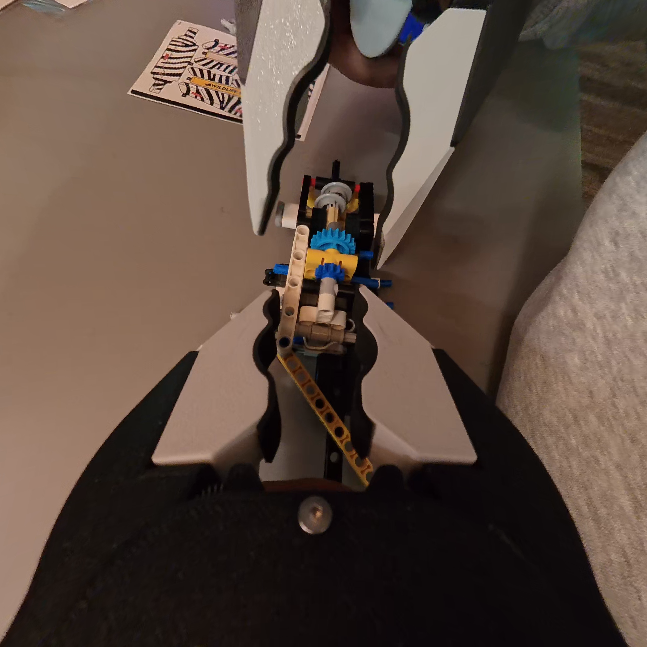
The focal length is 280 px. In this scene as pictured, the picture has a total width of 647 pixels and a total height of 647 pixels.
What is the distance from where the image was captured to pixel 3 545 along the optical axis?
0.421ft

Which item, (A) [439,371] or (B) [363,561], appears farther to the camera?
(A) [439,371]

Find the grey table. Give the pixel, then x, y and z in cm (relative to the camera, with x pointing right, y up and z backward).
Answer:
[92, 240], at (-14.9, 5.4, -18.1)

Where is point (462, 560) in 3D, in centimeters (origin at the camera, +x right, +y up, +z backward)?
(2.2, -3.8, -4.5)

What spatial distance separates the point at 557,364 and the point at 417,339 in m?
0.080

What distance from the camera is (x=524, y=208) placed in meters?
0.228

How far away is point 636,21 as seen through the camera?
17.8 centimetres

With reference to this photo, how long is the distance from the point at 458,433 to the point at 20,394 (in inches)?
8.24

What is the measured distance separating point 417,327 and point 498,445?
0.405ft

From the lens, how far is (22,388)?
0.491 feet

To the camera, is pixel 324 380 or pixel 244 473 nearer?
pixel 244 473

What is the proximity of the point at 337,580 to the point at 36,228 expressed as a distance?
0.828 ft

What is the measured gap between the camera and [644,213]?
0.120 meters

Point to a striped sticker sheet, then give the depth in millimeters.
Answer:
(201, 76), 239 millimeters

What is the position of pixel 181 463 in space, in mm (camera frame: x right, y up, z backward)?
(-31, -31, -62)

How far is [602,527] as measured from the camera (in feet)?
0.349

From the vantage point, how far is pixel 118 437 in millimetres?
66

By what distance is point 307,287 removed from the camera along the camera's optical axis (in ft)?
0.446

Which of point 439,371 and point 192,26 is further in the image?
point 192,26

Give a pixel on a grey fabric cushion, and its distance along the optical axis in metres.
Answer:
(584, 386), 0.122 metres
